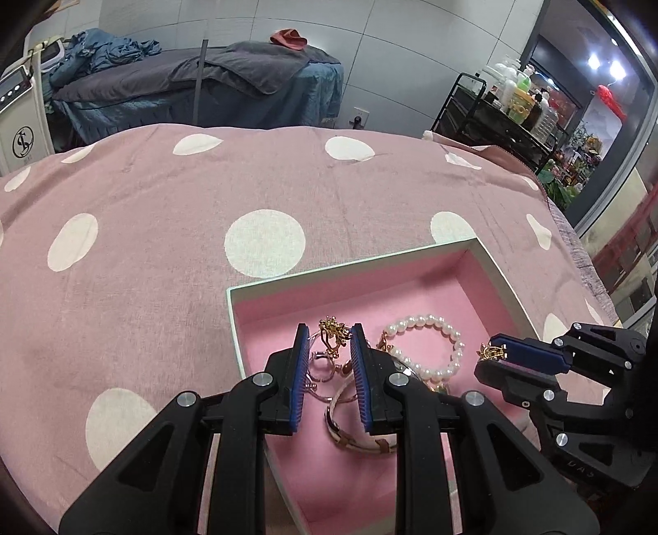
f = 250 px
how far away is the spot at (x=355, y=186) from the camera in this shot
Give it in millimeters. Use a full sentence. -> Relative to the camera, the spot at (x=355, y=186) sits at a depth of 268 millimeters.
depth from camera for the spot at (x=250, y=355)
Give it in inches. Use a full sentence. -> Measured from the camera, the spot at (x=250, y=355) is 5.9 inches away.
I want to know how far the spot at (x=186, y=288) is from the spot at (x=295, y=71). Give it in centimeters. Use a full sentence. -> Going straight from the spot at (x=186, y=288) to the spot at (x=295, y=71) covers 67.7 centimeters.
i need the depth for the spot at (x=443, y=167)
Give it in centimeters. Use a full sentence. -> Relative to the camera, the spot at (x=443, y=167) sits at a depth of 32.8 centimeters.
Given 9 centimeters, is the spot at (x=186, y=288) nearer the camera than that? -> No
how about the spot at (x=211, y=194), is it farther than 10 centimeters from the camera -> Yes
